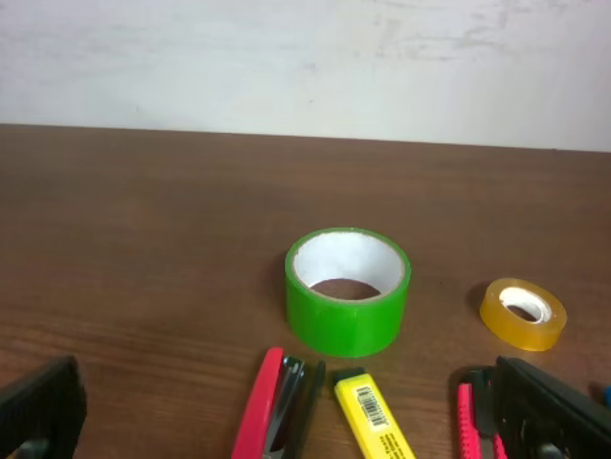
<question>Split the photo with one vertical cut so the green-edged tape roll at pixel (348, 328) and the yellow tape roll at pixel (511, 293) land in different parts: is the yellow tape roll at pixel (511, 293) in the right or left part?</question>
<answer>right</answer>
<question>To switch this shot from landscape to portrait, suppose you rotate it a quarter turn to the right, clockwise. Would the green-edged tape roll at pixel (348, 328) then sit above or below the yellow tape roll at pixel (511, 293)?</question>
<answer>above</answer>
